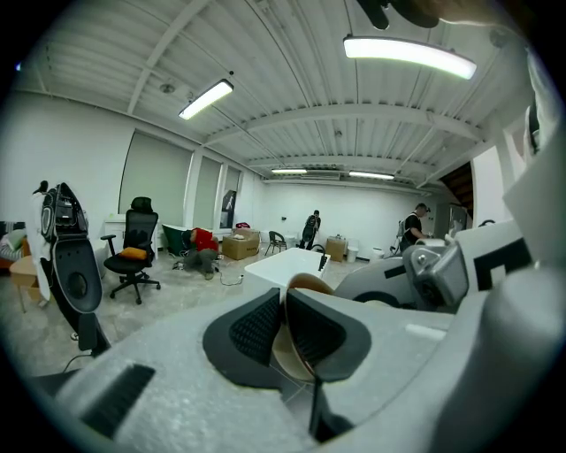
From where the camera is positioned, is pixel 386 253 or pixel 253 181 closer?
pixel 386 253

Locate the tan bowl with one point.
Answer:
(300, 285)

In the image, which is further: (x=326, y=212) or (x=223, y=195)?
(x=326, y=212)

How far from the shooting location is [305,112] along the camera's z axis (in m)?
1.742

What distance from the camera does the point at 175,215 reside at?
2.786 m

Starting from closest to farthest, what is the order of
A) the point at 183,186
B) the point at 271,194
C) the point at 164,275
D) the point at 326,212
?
the point at 164,275 < the point at 183,186 < the point at 326,212 < the point at 271,194

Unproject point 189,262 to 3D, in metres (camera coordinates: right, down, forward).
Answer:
(-1.634, 0.717, 2.002)

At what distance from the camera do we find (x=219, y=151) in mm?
3330

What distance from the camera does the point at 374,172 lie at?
3.036 m

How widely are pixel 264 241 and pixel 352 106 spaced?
14.664 feet

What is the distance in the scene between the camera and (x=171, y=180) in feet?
8.403

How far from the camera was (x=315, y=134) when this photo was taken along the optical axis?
8.165 ft

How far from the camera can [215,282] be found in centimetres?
183.3

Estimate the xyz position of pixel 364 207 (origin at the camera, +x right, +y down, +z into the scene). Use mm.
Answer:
(2834, -487, 4191)

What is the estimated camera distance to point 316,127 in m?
2.272

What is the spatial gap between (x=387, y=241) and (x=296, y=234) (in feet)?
10.723

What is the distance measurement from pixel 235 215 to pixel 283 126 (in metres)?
3.230

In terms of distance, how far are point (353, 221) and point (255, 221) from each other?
3.774 m
